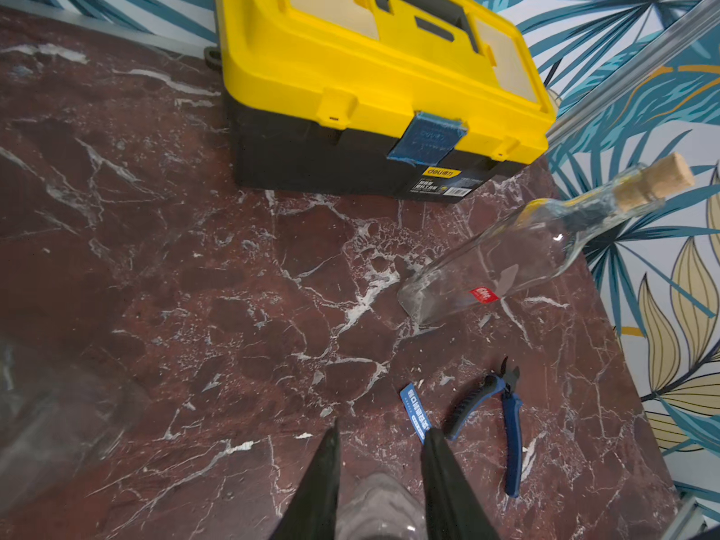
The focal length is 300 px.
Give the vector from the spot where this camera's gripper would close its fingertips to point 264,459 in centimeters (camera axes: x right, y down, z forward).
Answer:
(-8.9, 10.4, 17.5)

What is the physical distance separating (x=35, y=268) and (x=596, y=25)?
778 mm

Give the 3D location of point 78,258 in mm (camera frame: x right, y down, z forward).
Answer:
(-228, -8, 264)

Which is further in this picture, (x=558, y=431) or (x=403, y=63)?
(x=558, y=431)

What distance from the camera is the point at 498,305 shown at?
460mm

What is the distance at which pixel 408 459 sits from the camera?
321mm

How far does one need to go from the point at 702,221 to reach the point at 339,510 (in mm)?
715

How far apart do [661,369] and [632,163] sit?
38.9 cm

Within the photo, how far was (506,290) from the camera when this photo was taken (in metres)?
0.264

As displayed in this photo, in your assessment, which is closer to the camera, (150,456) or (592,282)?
(150,456)

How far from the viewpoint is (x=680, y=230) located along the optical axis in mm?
516

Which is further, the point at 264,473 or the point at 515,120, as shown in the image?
the point at 515,120

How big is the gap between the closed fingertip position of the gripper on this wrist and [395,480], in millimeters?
261

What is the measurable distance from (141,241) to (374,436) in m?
0.282

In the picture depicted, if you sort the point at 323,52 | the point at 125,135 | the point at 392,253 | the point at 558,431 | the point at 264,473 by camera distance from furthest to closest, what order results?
the point at 558,431
the point at 392,253
the point at 125,135
the point at 264,473
the point at 323,52

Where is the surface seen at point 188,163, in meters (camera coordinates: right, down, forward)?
(-0.176, -0.103, 0.326)

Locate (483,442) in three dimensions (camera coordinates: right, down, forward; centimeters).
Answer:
(15.4, 20.1, 36.8)

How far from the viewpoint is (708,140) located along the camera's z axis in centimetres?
47.8

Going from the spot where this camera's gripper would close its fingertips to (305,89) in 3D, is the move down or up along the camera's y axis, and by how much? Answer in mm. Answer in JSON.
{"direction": "up", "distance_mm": 170}

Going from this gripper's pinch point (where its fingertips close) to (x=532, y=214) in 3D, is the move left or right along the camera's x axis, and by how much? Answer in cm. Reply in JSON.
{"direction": "right", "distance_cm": 13.3}

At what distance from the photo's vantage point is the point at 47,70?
0.986 feet

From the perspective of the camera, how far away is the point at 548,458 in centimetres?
40.4

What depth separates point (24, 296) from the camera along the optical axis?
0.243 metres

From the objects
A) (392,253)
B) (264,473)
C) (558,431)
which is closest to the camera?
(264,473)

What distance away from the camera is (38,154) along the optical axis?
27.6 centimetres

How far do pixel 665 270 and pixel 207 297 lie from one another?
765 millimetres

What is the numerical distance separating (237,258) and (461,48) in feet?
0.974
